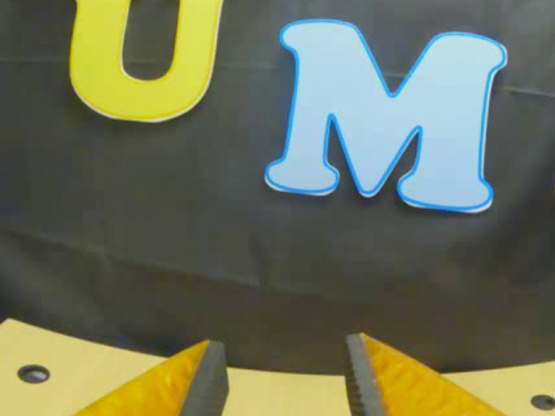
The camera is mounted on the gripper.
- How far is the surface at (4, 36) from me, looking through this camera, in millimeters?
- The depth is 634 millimeters.
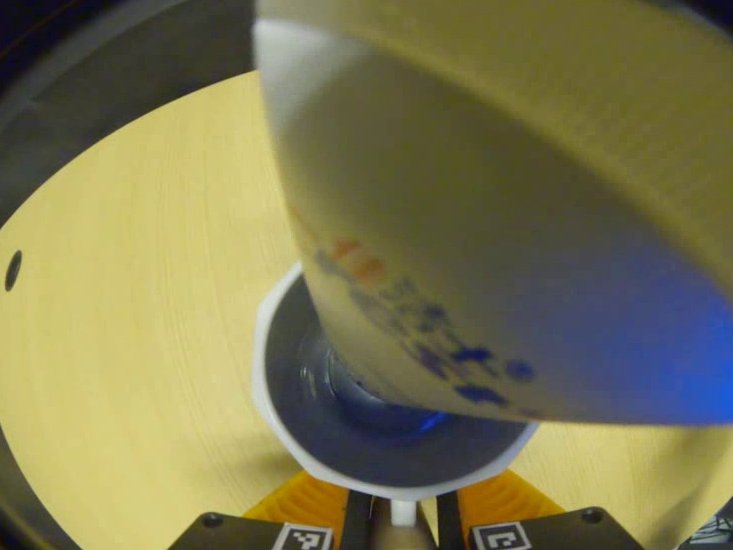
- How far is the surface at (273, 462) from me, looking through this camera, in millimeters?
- The depth is 166 millimeters.
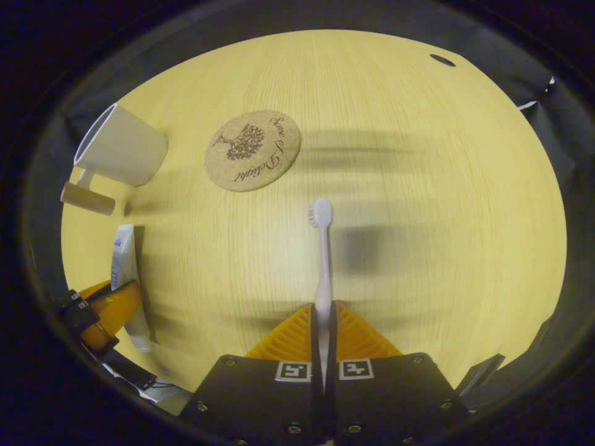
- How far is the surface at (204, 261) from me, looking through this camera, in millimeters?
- The depth is 159 millimeters.
